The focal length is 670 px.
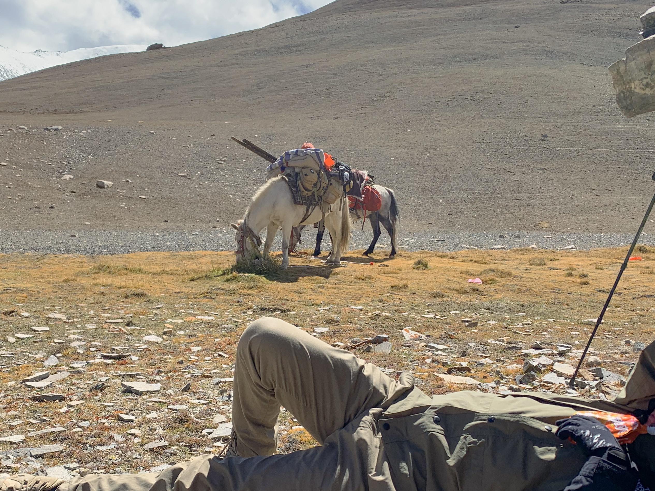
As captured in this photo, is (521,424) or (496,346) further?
(496,346)

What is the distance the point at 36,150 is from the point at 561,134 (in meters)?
26.7

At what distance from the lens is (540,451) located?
2.86 meters

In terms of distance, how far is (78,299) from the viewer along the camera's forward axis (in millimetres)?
8240

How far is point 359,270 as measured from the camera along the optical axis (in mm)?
12703

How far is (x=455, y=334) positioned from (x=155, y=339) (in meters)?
3.11

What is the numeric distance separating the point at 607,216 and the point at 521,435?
25525 mm

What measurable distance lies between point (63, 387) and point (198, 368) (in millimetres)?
1125

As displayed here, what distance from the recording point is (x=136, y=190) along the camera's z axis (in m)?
27.2

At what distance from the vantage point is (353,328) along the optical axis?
7274 millimetres

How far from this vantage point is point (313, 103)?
44778mm

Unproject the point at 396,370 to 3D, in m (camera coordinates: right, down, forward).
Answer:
(0.58, 1.07, 5.63)

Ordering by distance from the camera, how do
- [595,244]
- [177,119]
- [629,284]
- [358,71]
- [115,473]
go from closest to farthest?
[115,473], [629,284], [595,244], [177,119], [358,71]

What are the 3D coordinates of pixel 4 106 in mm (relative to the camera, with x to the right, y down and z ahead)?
(-23539, -10134, 48802)

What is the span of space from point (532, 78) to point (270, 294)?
40195 mm

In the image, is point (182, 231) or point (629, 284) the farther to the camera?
point (182, 231)

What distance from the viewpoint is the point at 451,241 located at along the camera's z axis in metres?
20.4

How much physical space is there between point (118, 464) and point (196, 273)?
753cm

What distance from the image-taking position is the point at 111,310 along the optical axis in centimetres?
779

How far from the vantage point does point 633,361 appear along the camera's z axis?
593 centimetres

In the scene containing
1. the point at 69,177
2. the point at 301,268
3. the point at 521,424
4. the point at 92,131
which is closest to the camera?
the point at 521,424

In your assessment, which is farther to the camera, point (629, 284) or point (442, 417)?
point (629, 284)

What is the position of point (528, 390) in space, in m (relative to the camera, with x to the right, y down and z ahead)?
(1.33, 0.96, 4.40)
